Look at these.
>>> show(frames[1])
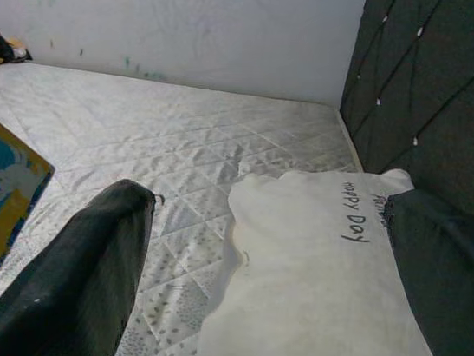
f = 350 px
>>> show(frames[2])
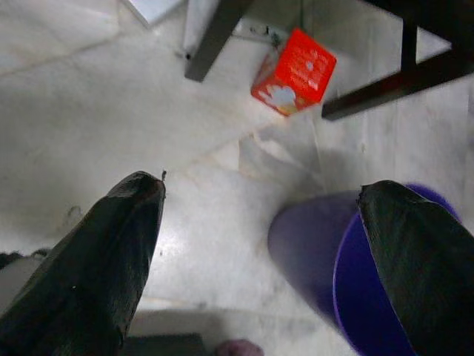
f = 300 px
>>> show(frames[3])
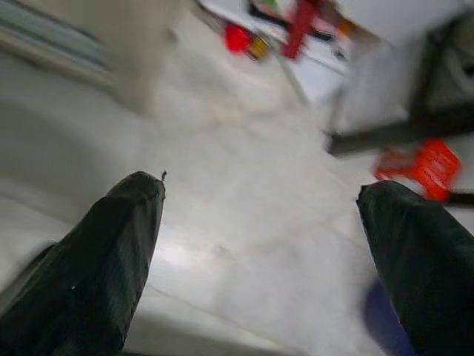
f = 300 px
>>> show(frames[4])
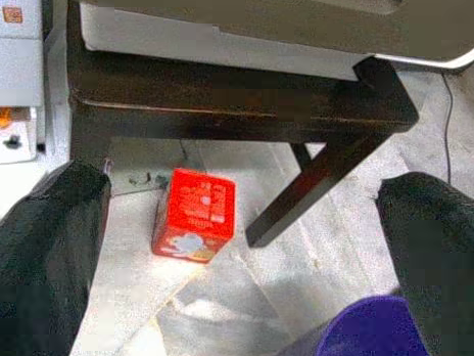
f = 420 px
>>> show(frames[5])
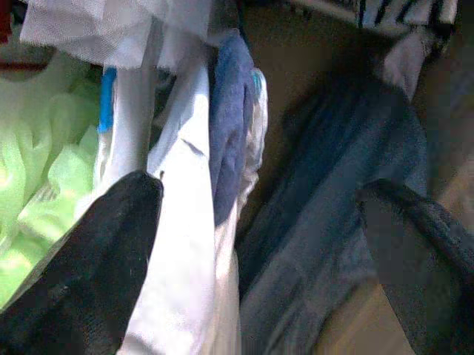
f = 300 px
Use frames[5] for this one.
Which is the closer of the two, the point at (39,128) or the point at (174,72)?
The point at (174,72)
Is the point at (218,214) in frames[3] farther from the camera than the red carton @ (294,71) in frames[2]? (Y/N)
Y
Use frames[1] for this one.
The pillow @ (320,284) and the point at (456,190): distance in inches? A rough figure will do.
11 in
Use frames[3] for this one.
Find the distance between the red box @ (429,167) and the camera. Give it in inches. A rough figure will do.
27 in
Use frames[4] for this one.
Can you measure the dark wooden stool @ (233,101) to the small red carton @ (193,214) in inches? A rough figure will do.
12 in
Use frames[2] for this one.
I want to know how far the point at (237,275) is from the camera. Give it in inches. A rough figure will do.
26 in
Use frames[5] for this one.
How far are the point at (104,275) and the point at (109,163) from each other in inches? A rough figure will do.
7 in
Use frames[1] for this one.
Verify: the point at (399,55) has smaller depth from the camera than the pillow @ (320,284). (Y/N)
N
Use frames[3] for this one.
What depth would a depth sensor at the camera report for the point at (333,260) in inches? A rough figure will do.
30 in
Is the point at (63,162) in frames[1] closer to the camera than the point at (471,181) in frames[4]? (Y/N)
Y
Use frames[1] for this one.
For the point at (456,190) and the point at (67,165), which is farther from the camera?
The point at (67,165)
